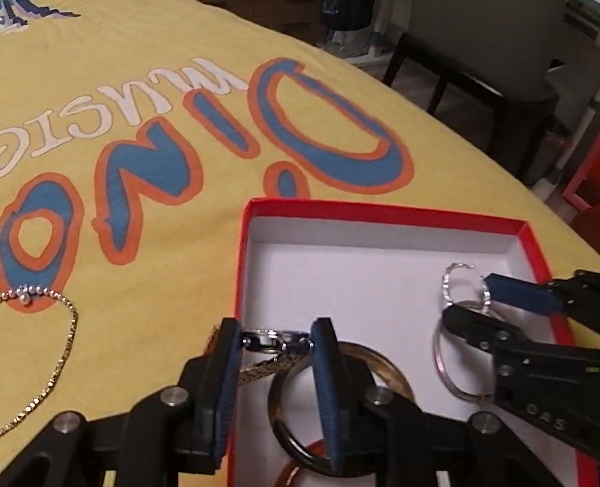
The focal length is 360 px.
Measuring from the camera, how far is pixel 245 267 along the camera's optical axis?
0.651 ft

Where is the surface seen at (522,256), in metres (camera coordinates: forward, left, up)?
(0.227, -0.164, -0.010)

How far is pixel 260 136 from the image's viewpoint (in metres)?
0.289

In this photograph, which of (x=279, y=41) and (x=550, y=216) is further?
(x=279, y=41)

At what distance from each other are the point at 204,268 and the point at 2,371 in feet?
0.476

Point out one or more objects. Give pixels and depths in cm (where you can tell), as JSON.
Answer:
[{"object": "red box", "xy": [376, 212], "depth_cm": 21.4}, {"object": "yellow bedspread", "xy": [166, 35], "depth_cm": 45.3}, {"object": "metal-link watch", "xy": [277, 342], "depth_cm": 12.6}, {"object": "dark brown bangle", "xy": [280, 424]}]

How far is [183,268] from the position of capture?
0.210 m

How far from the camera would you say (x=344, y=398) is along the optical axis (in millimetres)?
76

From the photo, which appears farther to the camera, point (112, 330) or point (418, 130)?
point (418, 130)

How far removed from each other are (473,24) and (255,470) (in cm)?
91.6

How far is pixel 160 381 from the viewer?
167mm

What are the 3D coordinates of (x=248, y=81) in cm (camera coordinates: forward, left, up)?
(35.2, 5.3, 17.3)

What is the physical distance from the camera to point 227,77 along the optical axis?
355 millimetres

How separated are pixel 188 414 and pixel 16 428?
152 millimetres

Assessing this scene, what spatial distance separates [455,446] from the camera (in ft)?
0.210

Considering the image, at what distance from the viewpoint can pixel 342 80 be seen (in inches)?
15.73

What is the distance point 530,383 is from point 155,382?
7.04 inches

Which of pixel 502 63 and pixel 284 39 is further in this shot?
pixel 502 63
